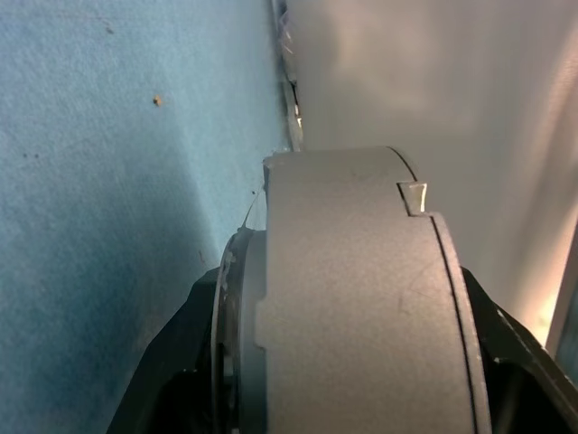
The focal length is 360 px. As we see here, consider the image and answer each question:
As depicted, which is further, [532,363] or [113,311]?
[113,311]

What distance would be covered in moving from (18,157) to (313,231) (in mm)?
58

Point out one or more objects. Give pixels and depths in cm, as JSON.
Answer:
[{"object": "lid", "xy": [362, 297], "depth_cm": 6.1}]

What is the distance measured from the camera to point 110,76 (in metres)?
0.09

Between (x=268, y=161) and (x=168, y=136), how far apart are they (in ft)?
0.19

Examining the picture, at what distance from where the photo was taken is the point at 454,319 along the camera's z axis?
6.0 centimetres

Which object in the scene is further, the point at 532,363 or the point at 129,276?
the point at 129,276

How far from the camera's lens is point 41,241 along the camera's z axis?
70 mm

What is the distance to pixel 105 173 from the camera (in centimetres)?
8.9

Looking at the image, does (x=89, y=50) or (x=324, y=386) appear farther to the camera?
(x=89, y=50)

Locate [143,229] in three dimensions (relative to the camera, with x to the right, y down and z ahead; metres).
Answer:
(-0.042, 0.003, 0.102)

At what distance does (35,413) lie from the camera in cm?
6.5

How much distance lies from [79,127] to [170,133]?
0.04 metres

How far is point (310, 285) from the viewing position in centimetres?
6.1

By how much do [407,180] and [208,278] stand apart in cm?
5.1

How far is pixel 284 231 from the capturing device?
0.07 metres

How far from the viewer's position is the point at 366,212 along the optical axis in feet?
0.23

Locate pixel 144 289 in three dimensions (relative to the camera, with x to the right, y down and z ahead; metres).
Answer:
(-0.040, 0.019, 0.099)
